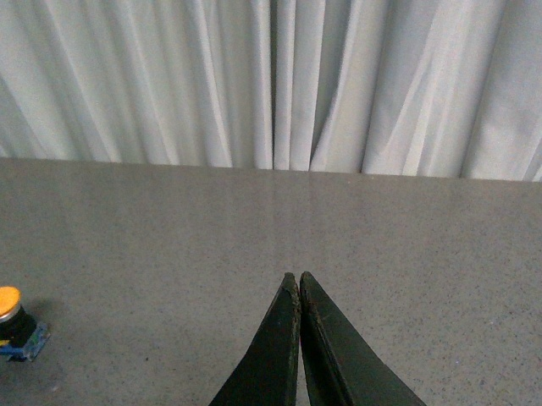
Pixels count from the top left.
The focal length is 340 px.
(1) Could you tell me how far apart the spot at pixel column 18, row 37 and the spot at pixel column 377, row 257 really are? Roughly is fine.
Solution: ~0.74 m.
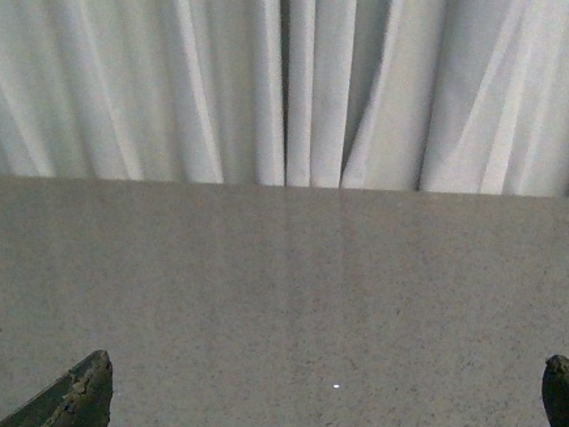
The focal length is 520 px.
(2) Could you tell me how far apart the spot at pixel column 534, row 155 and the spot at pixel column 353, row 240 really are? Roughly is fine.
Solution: ~0.25 m.
